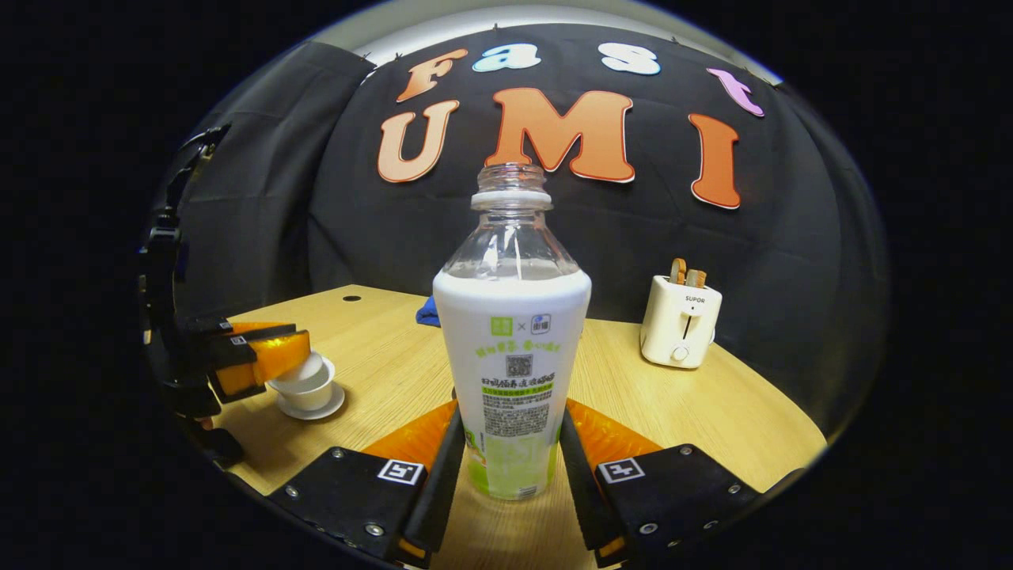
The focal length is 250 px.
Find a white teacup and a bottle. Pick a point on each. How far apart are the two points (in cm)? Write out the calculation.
White teacup: pixel (304, 385), depth ≈ 16.6 cm
Bottle: pixel (511, 286), depth ≈ 7.5 cm
Offset across the image ≈ 22.0 cm
Depth offset = 16.6 - 7.5 = 9.1 cm
Distance = sqrt(offset across the image^2 + depth offset^2) = sqrt(22.0^2 + 9.1^2) = 23.8 cm
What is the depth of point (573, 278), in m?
0.08
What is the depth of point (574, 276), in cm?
8.3
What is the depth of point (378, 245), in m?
0.70
